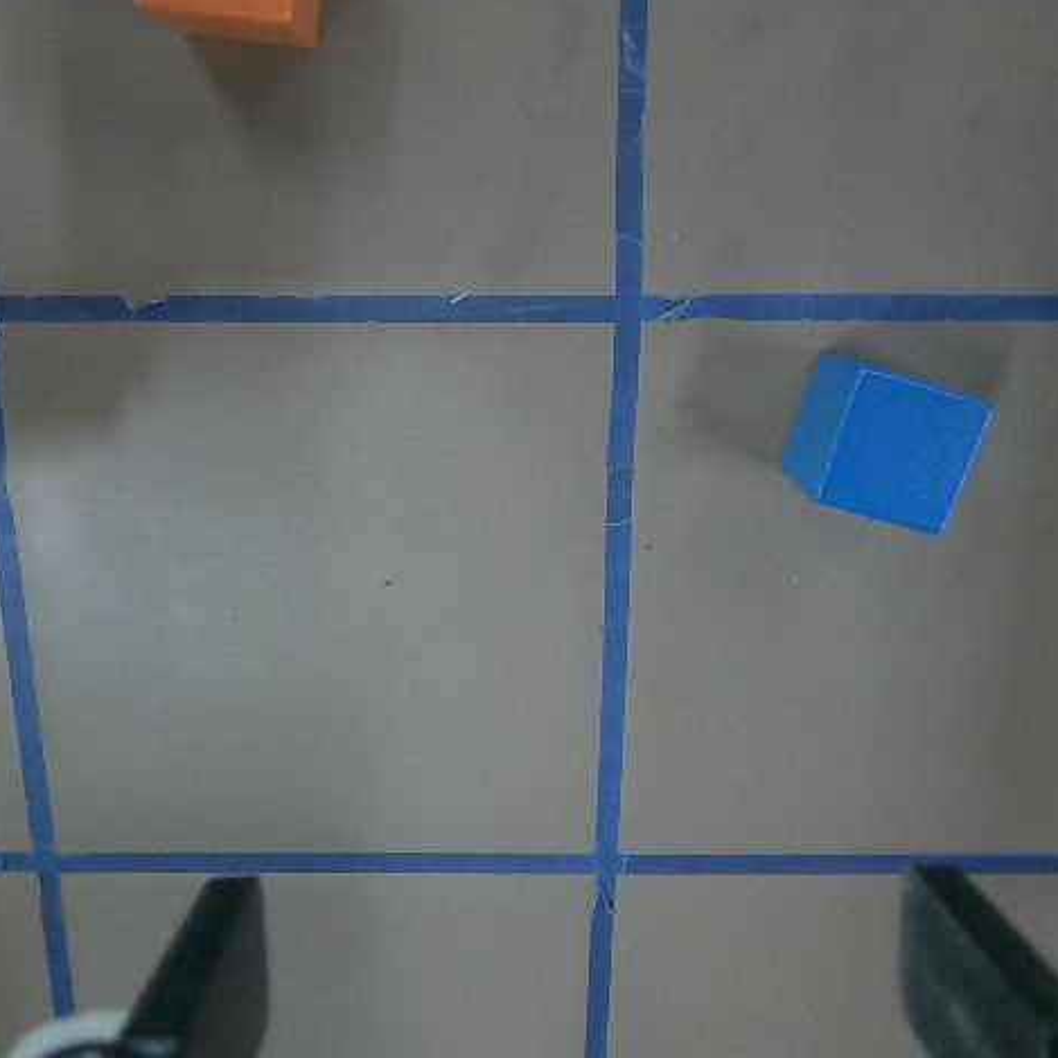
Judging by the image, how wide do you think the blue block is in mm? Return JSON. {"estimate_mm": 63}
